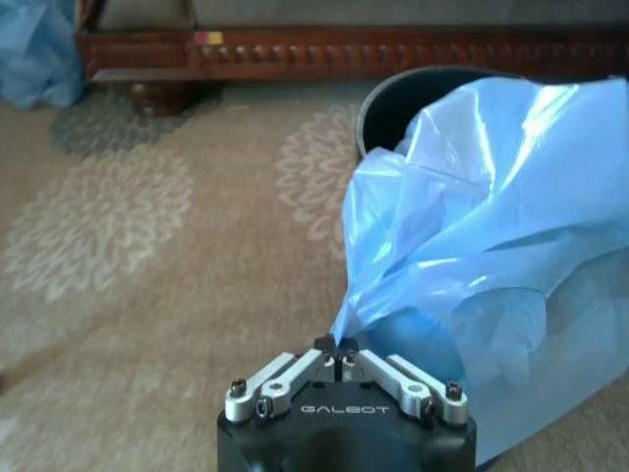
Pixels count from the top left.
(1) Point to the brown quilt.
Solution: No brown quilt in view, so I can't say.
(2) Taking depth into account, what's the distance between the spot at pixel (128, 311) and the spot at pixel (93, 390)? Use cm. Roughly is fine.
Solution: 9 centimeters
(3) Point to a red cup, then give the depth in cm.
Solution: No red cup in view, so I can't say.
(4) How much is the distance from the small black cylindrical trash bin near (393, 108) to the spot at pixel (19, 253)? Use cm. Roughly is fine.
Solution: 64 centimeters
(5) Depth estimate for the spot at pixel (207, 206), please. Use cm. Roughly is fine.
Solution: 61 centimeters
